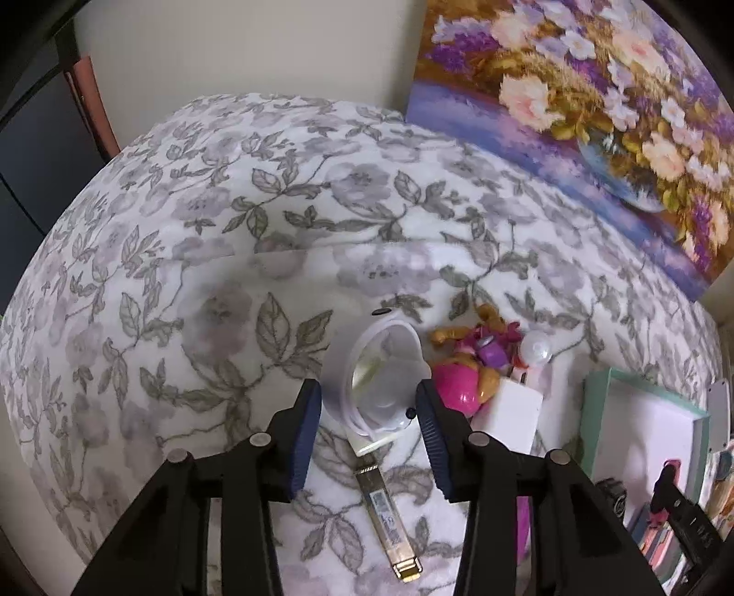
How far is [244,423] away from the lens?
0.161m

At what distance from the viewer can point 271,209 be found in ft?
0.784

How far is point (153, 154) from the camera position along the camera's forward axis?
29.9cm

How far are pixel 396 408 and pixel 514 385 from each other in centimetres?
8.5

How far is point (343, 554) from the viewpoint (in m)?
0.128

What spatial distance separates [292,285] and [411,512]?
0.585ft

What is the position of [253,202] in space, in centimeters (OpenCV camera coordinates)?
(-11.0, -10.9, 24.3)

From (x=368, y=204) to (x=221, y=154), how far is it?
0.217m

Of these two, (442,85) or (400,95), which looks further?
(400,95)

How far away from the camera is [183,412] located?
0.522ft

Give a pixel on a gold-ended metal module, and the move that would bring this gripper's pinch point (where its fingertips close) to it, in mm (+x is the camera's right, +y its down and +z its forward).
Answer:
(386, 504), offset (11, 69, -2)

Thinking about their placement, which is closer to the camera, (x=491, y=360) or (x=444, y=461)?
(x=444, y=461)

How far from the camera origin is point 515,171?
0.955ft

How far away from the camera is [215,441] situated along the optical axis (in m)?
0.154

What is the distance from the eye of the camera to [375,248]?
0.208 meters

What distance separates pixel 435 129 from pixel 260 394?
14.82 inches

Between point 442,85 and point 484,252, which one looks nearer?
point 484,252

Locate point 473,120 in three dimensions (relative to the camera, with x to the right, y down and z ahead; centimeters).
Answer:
(14.0, -25.2, 28.2)
